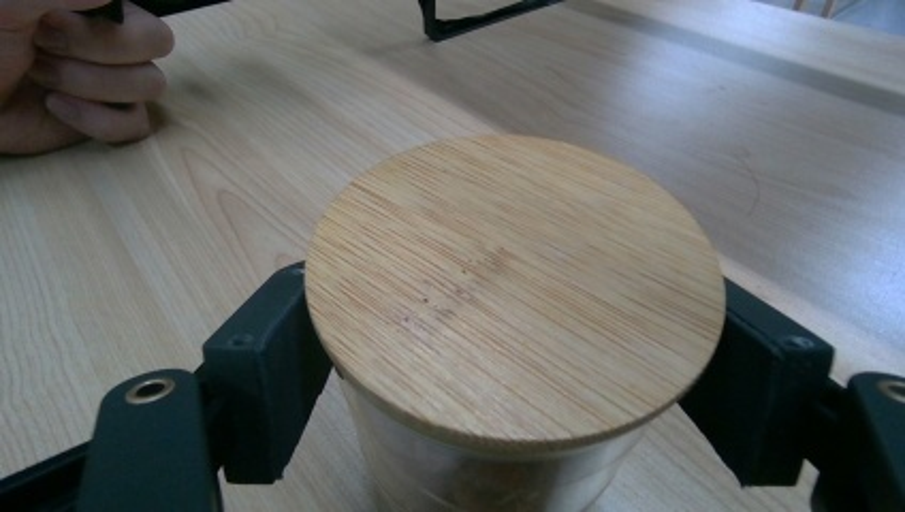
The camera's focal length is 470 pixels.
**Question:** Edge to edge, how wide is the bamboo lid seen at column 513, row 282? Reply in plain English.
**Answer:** Width-wise, the bamboo lid seen at column 513, row 282 comes in at 6.6 centimetres.

